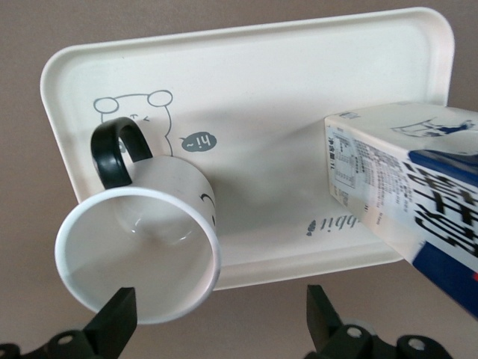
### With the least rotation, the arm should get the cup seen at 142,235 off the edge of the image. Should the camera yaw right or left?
right

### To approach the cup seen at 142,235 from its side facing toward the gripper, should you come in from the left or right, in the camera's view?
right

